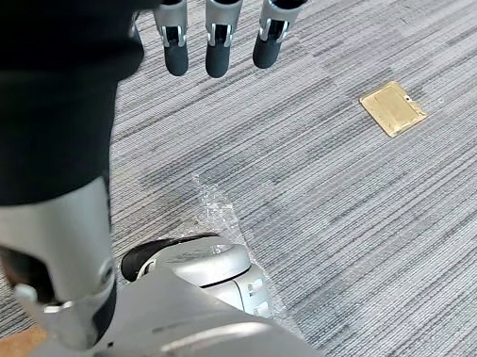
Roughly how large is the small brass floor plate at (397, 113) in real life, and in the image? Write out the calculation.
Actual span ≈ 11.2 cm
Opposite edges: (377, 89), (409, 127)
Span in the image = sqrt((409 - 377)^2 + (127 - 89)^2) = 50 px
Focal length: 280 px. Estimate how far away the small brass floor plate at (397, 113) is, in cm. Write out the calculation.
Distance = focal length * actual span / span in the image = 280 * 11.2 / 50 = 62.7 cm
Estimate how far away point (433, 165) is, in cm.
63.3
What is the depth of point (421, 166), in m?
0.626
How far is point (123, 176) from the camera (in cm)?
60.4
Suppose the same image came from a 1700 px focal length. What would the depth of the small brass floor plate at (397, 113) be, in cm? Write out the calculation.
Distance = focal length * actual span / span in the image = 1700 * 11.2 / 50 = 380.8 cm
